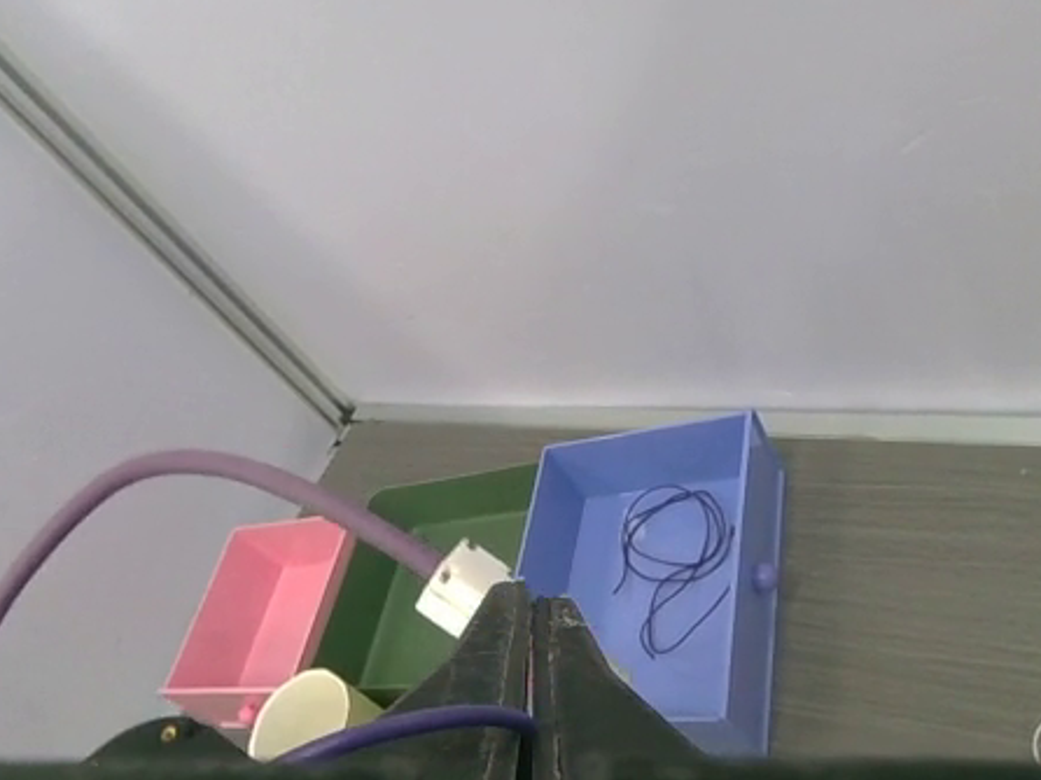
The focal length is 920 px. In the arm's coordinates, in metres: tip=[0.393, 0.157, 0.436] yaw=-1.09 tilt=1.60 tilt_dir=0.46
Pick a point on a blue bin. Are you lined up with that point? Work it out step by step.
Blue bin: at (731, 648)
Going straight down, the gripper lands: below the image
Error right in the image ≈ -0.056 m
Error up in the image ≈ 0.206 m
Image right, in the arm's axes = (cos(yaw), sin(yaw)) = (cos(-1.09), sin(-1.09)) = (0.462, -0.887)
Image up, in the arm's axes = (-sin(yaw), cos(yaw)) = (0.887, 0.462)
Move = error right × image right + error up × image up = -0.056 × (0.462, -0.887) + 0.206 × (0.887, 0.462) = (0.157, 0.145) m
Target = tip + move = (0.393, 0.157) + (0.157, 0.145) = (0.550, 0.302) m
Distance to move = √(0.157² + 0.145²) = 0.214 m
Lined up (within 0.02 m)? 0.214 ≥ 0.02, so no
